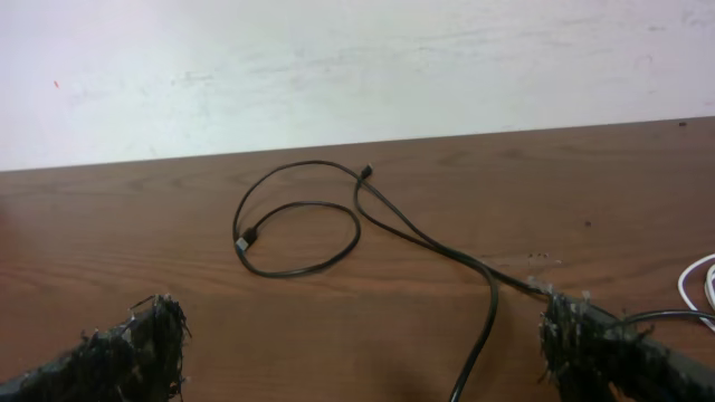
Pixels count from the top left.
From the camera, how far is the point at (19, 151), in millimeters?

It's roughly 748 mm from the lens.

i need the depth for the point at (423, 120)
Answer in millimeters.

Approximately 572 mm.

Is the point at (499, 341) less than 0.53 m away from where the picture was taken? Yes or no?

Yes.

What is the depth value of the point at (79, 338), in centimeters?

33 cm from the camera.

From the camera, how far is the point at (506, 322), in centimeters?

About 28 cm from the camera.

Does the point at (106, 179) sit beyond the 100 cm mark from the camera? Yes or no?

No.

